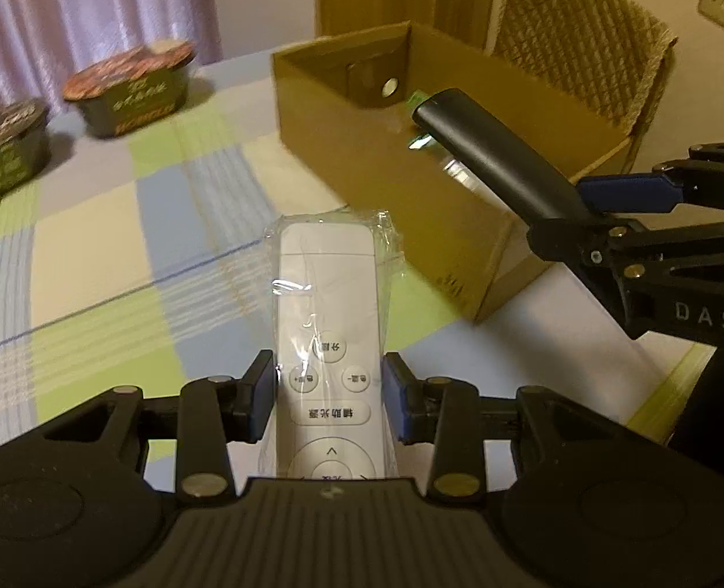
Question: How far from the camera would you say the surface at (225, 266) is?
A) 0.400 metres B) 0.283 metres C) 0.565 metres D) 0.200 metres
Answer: A

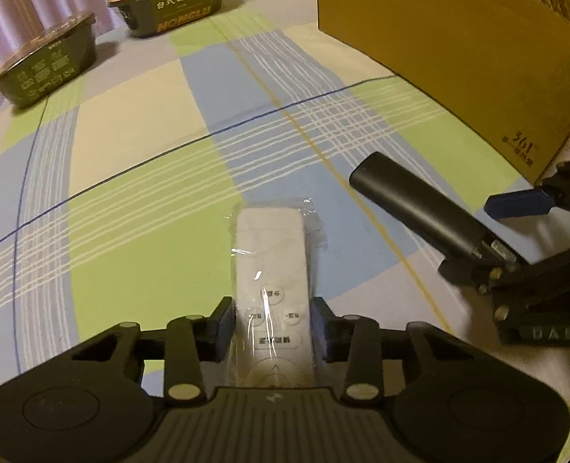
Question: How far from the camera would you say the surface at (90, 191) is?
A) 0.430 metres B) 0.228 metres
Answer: B

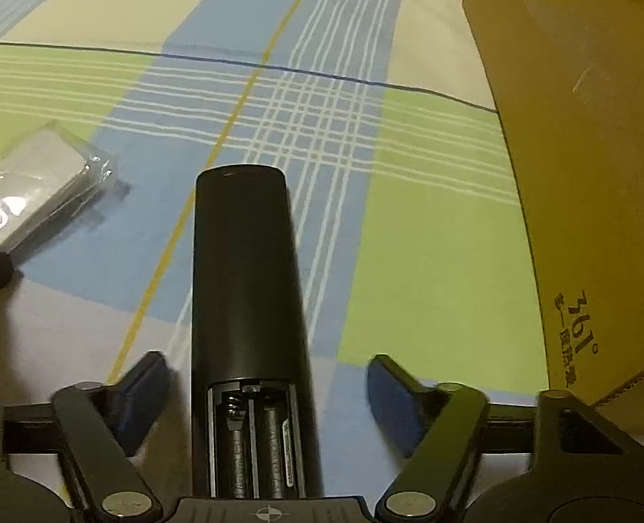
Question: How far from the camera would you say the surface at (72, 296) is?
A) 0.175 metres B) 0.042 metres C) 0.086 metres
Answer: A

